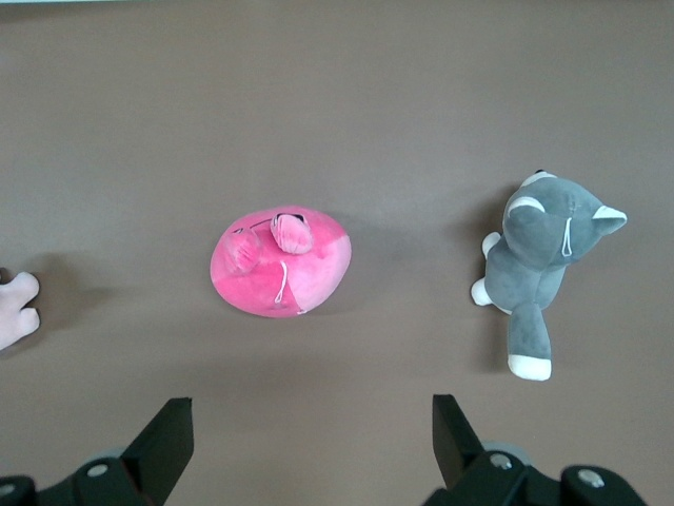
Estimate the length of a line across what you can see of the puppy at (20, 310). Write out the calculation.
Actual size ~ 9.6 cm
Edge pixels: (20, 274), (20, 338)
Size in the image = 338 - 274 = 64 px
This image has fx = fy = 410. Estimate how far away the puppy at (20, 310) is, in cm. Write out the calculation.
Distance from the camera = focal length * actual size / size in the image = 410 * 9.6 / 64 = 61.5 cm
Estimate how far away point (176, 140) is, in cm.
62.6
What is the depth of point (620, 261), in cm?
62.5
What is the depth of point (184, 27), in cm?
62.4
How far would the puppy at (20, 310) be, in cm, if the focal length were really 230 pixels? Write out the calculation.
Distance from the camera = focal length * actual size / size in the image = 230 * 9.6 / 64 = 34.5 cm
